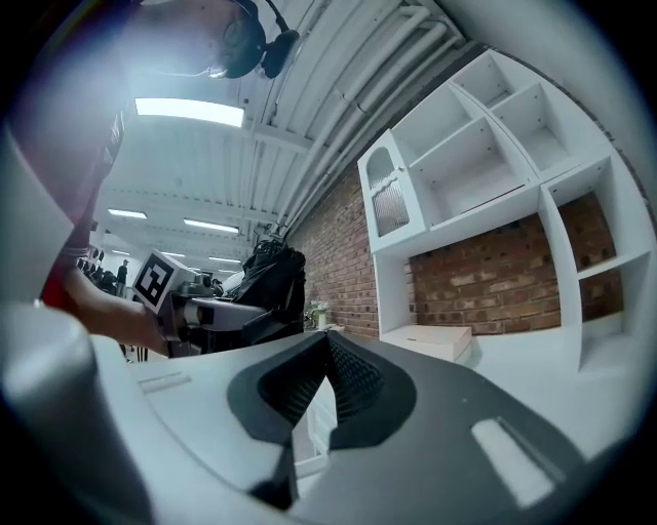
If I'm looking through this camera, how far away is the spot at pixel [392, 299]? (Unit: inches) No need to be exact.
30 in

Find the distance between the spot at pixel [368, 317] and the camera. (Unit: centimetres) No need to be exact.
118 cm

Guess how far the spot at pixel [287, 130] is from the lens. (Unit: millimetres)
1546 mm

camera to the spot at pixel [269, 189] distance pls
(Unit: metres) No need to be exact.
2.57 m

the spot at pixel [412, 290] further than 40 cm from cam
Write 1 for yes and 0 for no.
1

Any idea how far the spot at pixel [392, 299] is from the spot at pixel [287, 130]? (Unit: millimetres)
2107 mm

